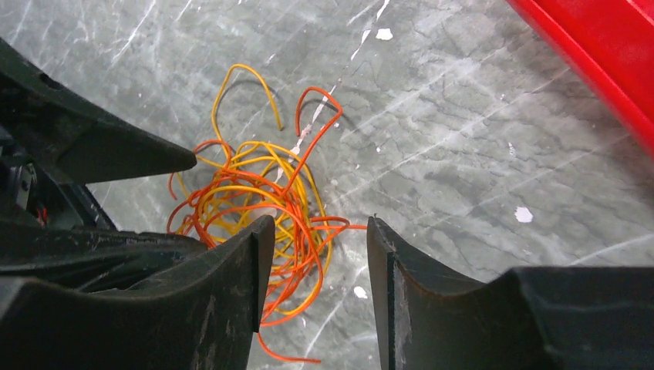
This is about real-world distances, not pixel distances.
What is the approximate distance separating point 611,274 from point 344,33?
178mm

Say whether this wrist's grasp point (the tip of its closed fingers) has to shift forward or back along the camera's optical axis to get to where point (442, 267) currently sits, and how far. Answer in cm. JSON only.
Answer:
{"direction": "back", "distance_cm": 6.1}

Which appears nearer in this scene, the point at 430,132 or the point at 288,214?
the point at 430,132

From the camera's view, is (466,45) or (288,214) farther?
(288,214)

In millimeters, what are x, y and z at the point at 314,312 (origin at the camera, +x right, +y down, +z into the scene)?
(-12, 80, 207)

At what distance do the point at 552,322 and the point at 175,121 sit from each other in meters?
0.270

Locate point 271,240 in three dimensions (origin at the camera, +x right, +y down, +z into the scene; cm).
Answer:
(-2.6, 2.4, 14.1)

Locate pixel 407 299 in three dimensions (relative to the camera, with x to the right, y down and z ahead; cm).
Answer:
(1.5, 2.4, 6.8)

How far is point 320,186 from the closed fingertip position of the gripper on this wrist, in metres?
0.052

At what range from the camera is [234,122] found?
0.742 feet

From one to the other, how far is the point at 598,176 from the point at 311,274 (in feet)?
0.502

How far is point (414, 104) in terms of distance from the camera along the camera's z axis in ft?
0.558

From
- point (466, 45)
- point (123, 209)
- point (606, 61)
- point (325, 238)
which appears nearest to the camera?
point (606, 61)

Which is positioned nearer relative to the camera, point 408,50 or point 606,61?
point 606,61

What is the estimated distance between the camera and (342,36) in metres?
0.185

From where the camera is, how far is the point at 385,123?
0.583ft

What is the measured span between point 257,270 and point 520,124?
0.420 feet

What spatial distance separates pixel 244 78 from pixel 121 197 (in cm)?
17.0

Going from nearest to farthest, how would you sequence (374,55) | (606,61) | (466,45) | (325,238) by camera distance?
(606,61), (466,45), (374,55), (325,238)

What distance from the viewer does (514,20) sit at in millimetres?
147

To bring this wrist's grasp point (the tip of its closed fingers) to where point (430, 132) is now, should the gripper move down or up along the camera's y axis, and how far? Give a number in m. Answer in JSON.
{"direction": "up", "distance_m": 0.044}

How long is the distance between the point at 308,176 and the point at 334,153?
2.1cm

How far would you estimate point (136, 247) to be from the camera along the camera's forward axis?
14.8cm

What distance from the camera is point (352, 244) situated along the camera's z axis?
19.1 cm

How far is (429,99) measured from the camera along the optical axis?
0.545ft

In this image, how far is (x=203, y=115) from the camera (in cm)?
24.0

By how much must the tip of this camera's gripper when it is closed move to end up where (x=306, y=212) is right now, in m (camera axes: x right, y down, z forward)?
(-0.010, -0.002, 0.049)
